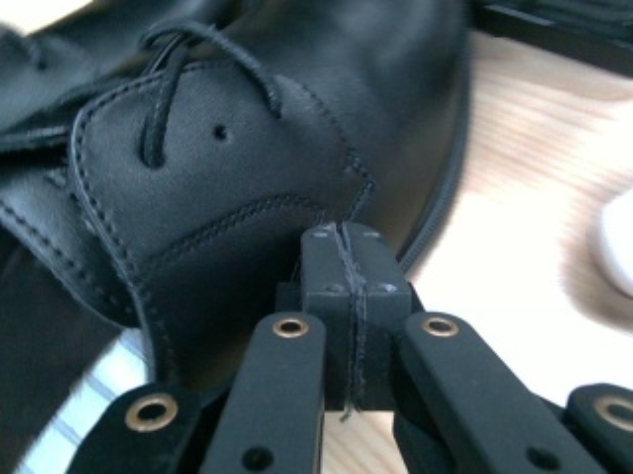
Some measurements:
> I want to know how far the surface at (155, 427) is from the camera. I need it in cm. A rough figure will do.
Approximately 5 cm.
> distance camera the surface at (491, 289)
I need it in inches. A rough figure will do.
Approximately 6 in.
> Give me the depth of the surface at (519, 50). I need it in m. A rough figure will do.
Approximately 0.19 m.
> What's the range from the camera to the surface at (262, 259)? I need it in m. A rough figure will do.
Approximately 0.09 m.
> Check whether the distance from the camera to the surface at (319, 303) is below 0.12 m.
Yes.
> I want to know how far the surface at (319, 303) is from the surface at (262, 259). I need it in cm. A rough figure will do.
Approximately 2 cm.
